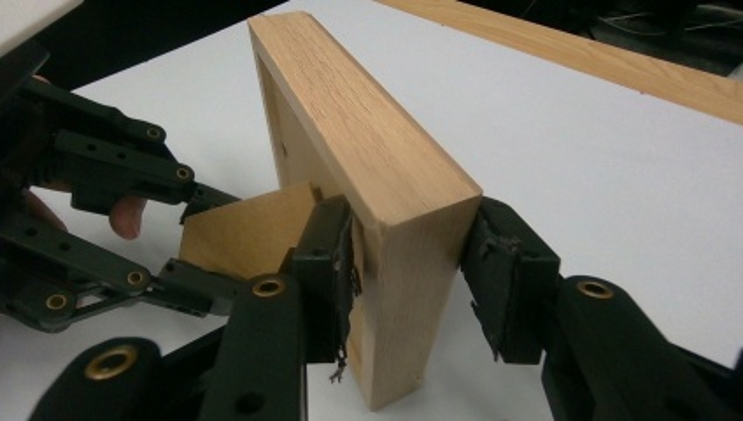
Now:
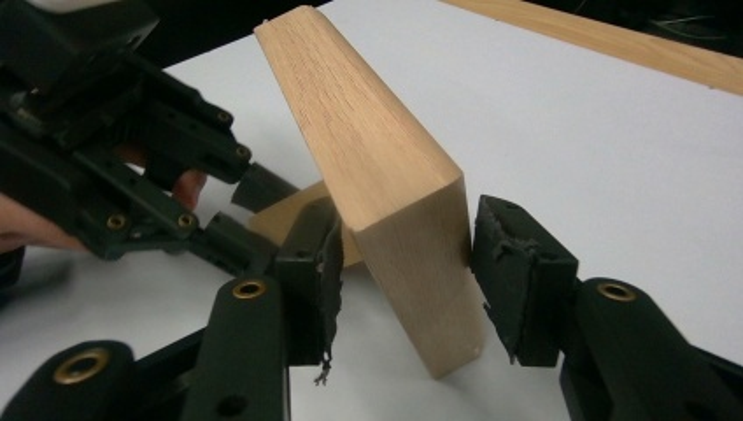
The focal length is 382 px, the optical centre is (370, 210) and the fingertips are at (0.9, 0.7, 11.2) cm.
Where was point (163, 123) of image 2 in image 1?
[84, 158]
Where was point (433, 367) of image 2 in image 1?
[377, 397]
